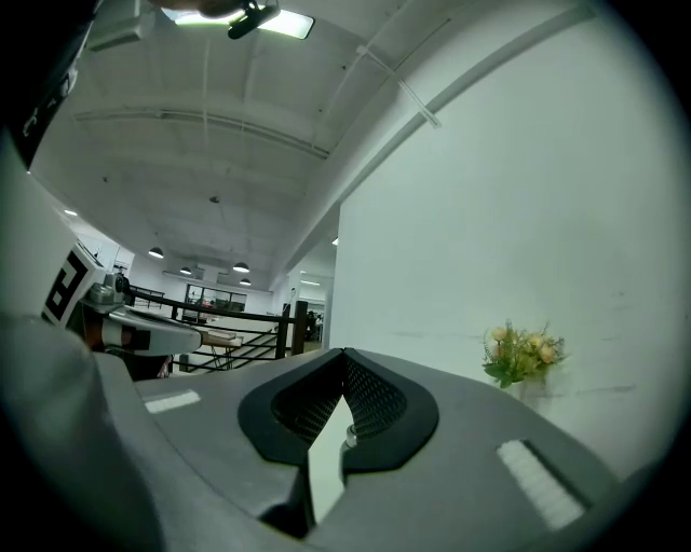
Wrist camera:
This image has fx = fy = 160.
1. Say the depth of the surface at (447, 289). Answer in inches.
Around 19.6 in
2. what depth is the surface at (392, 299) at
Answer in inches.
Around 28.3 in
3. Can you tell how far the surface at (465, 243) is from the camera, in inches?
Around 18.3 in
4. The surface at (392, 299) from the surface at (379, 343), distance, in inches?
Around 8.9 in
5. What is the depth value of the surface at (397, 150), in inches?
Around 33.8 in
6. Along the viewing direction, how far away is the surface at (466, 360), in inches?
Around 15.1 in
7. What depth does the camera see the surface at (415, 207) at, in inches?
Around 27.1 in
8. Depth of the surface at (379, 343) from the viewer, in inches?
Around 28.8 in
